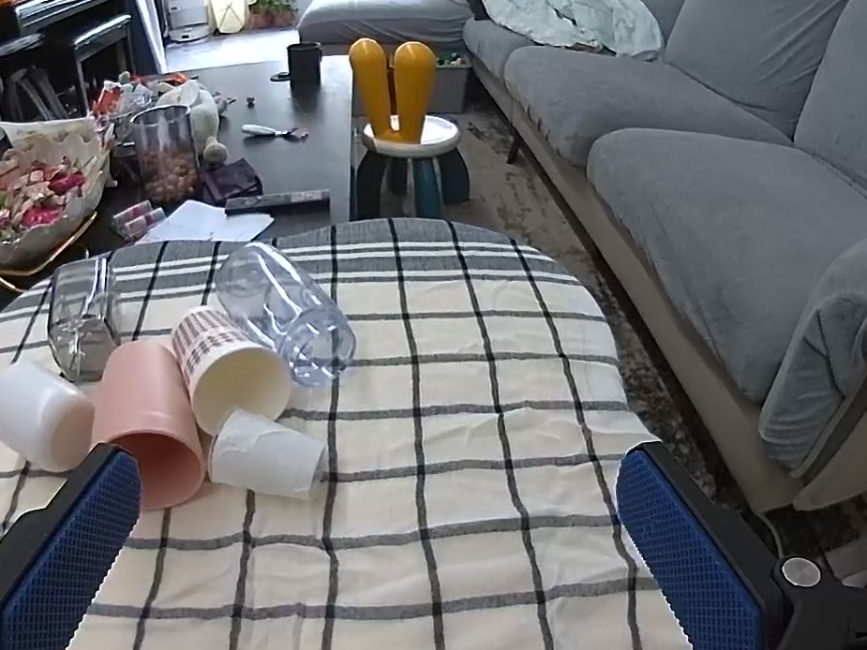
Prompt: Could you work out the distance between the small white cup near [267, 452] and the pink cup near [148, 421]?
Response: 7.3 centimetres.

Prompt: what length is the small white cup near [267, 452]
Response: 6.6 centimetres.

